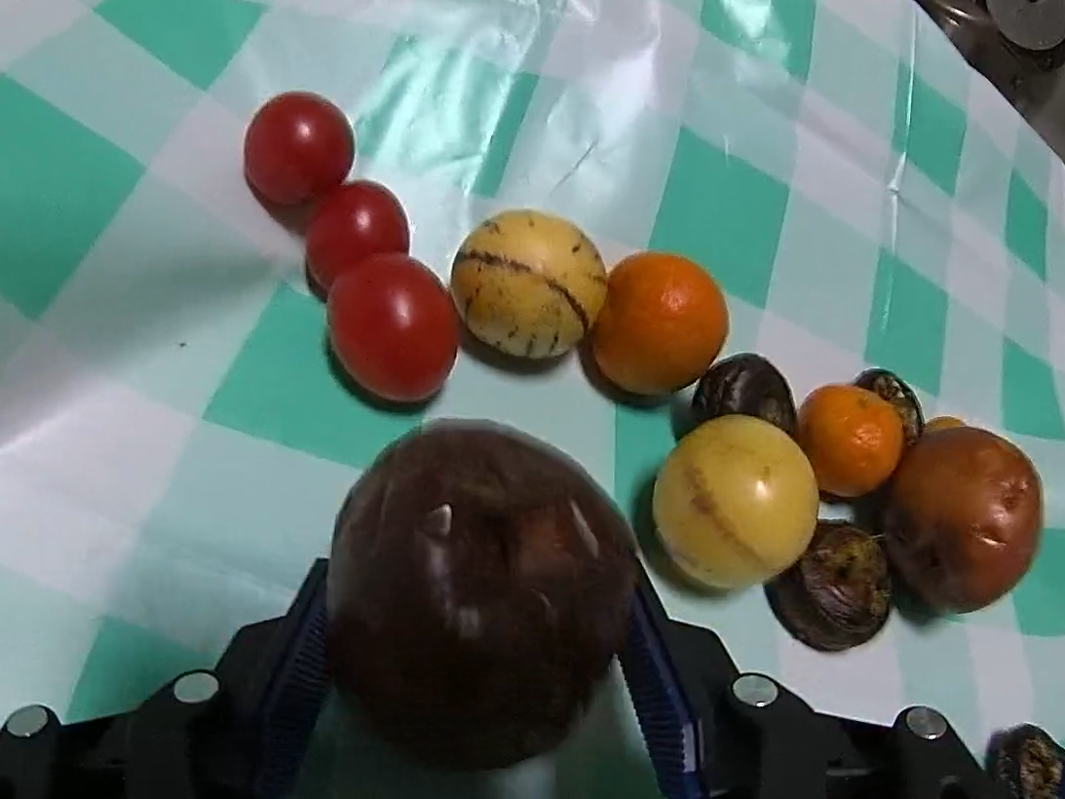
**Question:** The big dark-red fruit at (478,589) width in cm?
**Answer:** 5.1 centimeters

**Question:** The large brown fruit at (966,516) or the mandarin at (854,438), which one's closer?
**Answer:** the large brown fruit

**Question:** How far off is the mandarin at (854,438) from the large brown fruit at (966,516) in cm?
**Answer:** 4.8 centimeters

